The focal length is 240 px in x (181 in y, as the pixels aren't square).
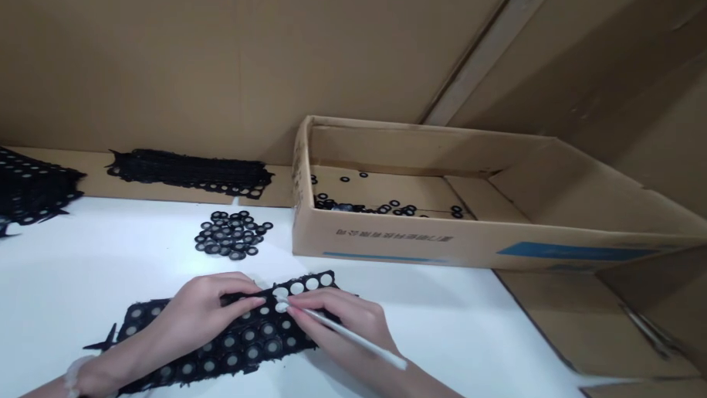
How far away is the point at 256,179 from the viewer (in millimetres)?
474

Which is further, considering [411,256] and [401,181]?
[401,181]

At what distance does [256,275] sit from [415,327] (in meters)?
0.224

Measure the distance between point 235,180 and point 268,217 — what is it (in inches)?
5.38

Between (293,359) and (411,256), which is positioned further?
(411,256)

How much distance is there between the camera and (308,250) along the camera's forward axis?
348 millimetres

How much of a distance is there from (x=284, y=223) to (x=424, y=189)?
0.329 metres

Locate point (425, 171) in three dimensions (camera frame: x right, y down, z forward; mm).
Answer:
(156, -82, 625)

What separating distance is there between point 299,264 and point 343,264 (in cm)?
6.7

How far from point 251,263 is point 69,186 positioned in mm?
373

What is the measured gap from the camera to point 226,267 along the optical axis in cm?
31.2

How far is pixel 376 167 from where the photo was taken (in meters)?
0.575

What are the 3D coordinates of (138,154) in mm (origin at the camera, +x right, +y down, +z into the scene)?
(-444, -126, 408)

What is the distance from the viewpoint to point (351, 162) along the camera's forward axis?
54.9 cm

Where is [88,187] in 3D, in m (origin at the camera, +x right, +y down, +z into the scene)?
(-0.471, -0.028, 0.324)

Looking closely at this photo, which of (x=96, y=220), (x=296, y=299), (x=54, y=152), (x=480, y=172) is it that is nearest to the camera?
(x=296, y=299)

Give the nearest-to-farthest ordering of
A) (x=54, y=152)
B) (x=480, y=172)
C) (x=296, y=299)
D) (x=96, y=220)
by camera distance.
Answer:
1. (x=296, y=299)
2. (x=96, y=220)
3. (x=54, y=152)
4. (x=480, y=172)

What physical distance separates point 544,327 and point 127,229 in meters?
0.615

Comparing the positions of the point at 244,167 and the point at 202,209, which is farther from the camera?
the point at 244,167

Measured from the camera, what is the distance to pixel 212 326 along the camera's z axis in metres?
0.196

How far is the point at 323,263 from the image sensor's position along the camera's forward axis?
371 mm

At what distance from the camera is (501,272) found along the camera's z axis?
0.474 m

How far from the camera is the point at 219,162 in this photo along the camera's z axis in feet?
1.595
